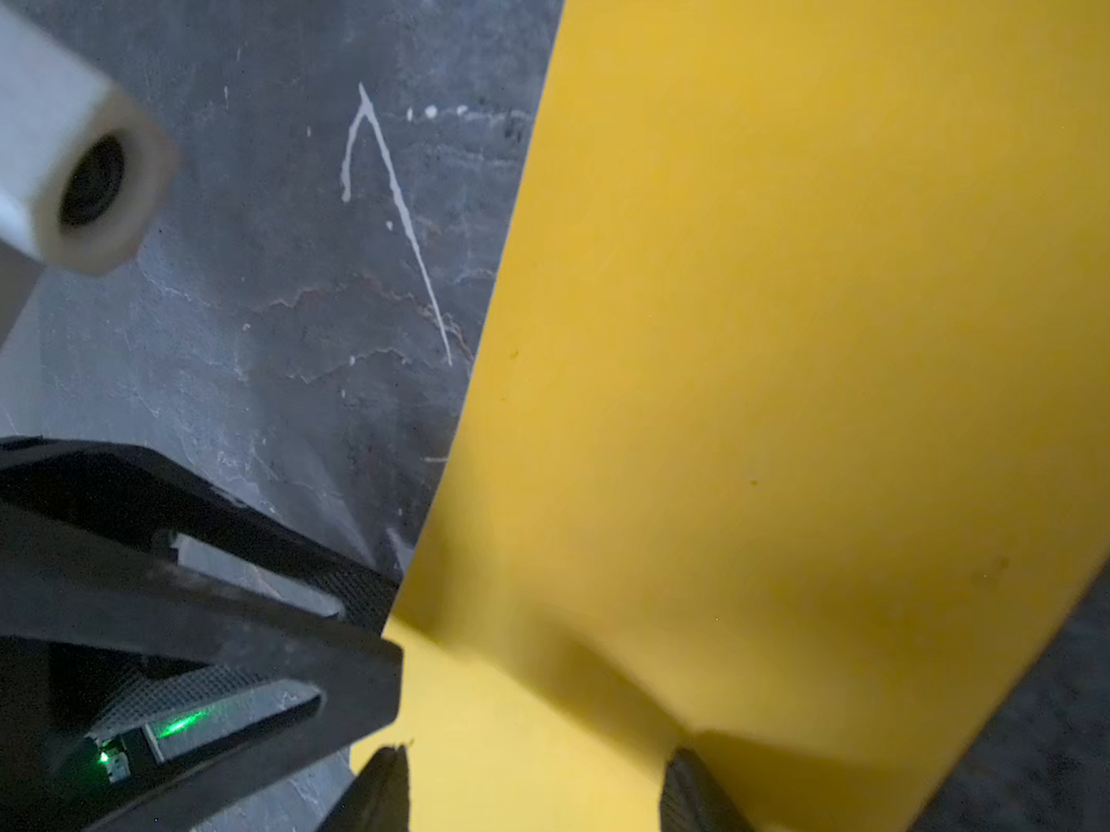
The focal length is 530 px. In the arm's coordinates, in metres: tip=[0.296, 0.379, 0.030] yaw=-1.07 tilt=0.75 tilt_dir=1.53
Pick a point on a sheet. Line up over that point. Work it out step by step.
Sheet: pixel (835, 366)
Going straight down, the gripper lands at: (579, 731)
Offset right in the image ≈ 0.043 m
Offset up in the image ≈ 0.066 m
Image right, in the arm's axes = (cos(yaw), sin(yaw)) = (cos(-1.07), sin(-1.07)) = (0.480, -0.877)
Image up, in the arm's axes = (-sin(yaw), cos(yaw)) = (0.877, 0.480)
Move = offset right × image right + offset up × image up = 0.043 × (0.480, -0.877) + 0.066 × (0.877, 0.480) = (0.079, -0.006) m
New position = tip + move = (0.296, 0.379) + (0.079, -0.006) = (0.375, 0.373) m
Length of the move = √(0.079² + (-0.006)²) = 0.079 m
Lined up before moving (within 0.02 m)? 0.079 ≥ 0.02, so no
